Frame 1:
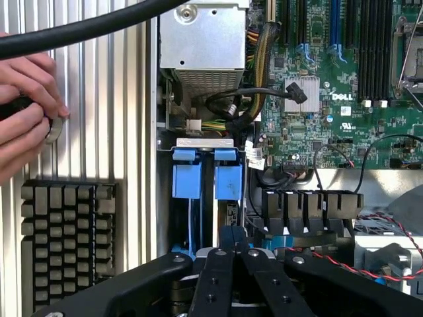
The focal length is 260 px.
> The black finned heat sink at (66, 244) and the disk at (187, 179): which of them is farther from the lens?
The black finned heat sink
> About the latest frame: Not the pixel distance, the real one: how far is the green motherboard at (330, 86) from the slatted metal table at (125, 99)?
About 0.275 meters
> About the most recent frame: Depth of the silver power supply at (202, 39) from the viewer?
About 0.189 meters
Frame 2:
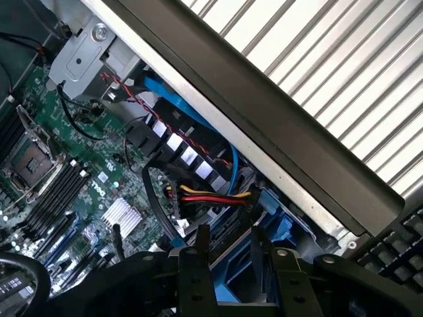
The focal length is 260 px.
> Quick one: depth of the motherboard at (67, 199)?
About 0.379 meters
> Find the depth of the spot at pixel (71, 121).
About 0.353 meters
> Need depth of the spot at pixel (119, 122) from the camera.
About 0.360 meters
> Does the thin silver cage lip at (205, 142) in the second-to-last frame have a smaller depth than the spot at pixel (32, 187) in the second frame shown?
Yes
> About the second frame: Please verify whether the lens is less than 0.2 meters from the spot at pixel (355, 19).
No
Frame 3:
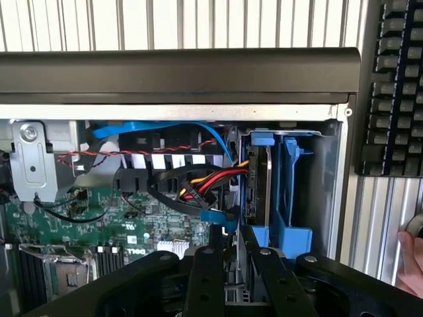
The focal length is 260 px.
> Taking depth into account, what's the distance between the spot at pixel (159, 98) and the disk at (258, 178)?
About 0.095 meters
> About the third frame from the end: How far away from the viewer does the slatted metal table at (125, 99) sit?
About 0.361 meters
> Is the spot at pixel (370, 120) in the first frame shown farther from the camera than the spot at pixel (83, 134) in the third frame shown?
Yes
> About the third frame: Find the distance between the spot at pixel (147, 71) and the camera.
About 0.176 meters
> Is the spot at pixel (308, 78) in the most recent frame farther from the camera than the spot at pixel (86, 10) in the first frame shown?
No
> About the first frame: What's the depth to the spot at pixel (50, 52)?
About 0.358 meters
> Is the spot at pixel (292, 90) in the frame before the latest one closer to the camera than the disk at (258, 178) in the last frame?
No
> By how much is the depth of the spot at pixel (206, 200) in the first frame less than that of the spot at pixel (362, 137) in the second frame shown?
0.086 meters
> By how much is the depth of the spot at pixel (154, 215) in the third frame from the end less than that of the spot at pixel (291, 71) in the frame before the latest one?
0.138 meters
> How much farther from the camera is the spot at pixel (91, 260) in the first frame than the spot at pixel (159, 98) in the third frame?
0.160 meters
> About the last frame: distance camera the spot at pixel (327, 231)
About 0.202 meters
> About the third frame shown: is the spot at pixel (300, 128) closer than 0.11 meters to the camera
No
